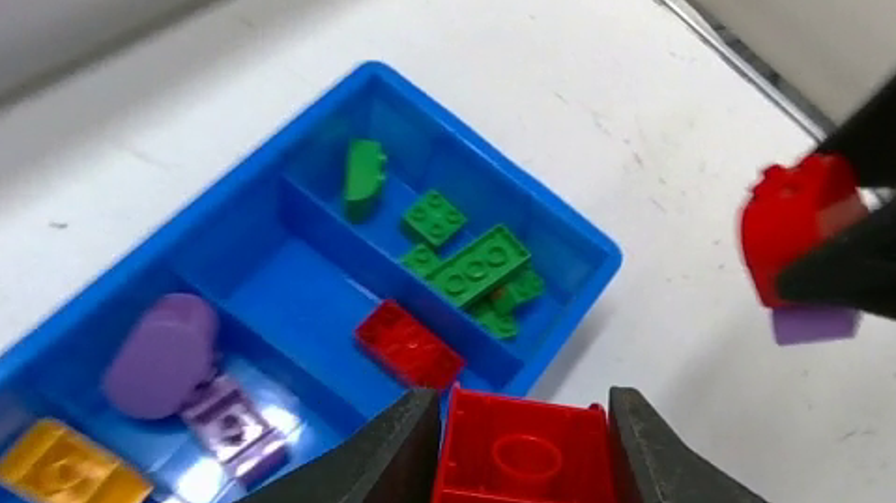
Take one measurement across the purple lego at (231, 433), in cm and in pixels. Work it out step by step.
Real size ≈ 3.0 cm
Endpoints: (211, 451), (256, 412)
Size in the image = √((256 − 211)² + (451 − 412)²) = 60 px
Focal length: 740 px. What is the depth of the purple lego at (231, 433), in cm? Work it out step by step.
Distance from the camera = focal length × real size ÷ size in the image = 740 × 3.0 ÷ 60 = 37.0 cm
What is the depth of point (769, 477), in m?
0.523
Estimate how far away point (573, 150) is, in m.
0.581
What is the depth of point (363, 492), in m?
0.091
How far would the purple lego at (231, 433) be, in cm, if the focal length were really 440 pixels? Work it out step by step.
Distance from the camera = focal length × real size ÷ size in the image = 440 × 3.0 ÷ 60 = 22.0 cm
